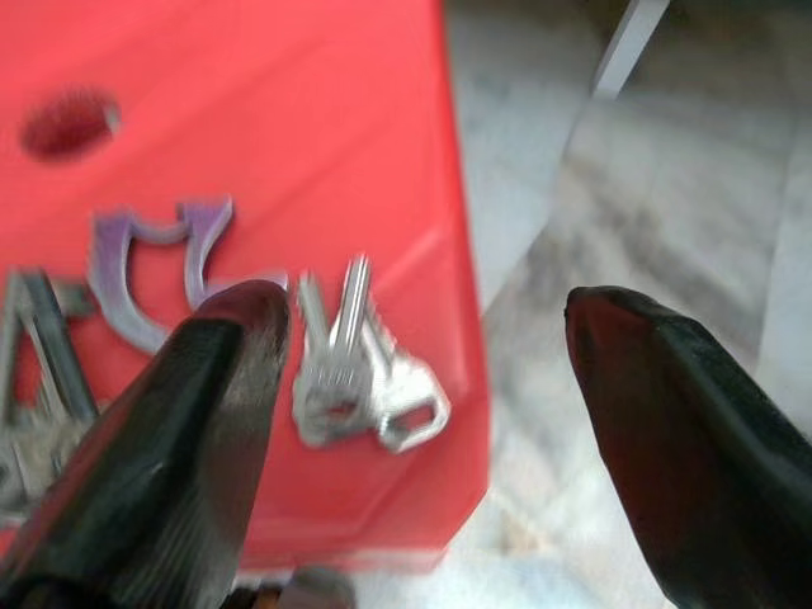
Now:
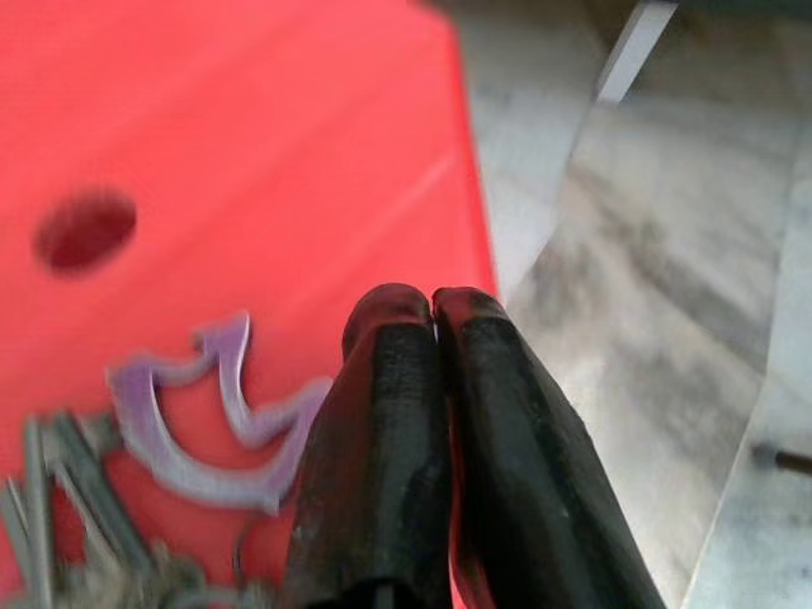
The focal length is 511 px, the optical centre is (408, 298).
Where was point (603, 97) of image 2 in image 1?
[600, 89]
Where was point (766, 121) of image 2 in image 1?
[762, 116]
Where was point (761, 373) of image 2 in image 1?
[754, 357]
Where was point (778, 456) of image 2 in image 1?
hidden
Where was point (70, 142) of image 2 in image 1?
[58, 51]
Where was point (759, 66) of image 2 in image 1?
[755, 63]
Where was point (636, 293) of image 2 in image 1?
[629, 279]
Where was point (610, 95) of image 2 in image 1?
[607, 87]
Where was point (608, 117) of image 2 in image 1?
[605, 109]
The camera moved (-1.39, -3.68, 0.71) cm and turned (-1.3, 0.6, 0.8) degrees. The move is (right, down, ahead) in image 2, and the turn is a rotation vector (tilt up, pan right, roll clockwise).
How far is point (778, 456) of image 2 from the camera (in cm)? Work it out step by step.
Same point in image 1: hidden, so can't triangulate
Depth by eye ≈ 56.7 cm
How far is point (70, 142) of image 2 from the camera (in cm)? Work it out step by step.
Same point in image 1: (58, 51)
Lens distortion: small
Without the rotation = (58, 51) rotated by (1.3, -0.6, -0.8) degrees = (42, 40)
Shift in y = 40 − 142 = -102 px
Pixels from centre = 40 − 298 = -258 px
Depth = (focal length × move down − pixels from centre × move ahead) ÷ shift = (511 × (-3.68) − (-258) × 0.71) ÷ (-102) = (-1880.48 − (-183.18)) ÷ (-102) = -1697.3 ÷ (-102) = 16.6 cm
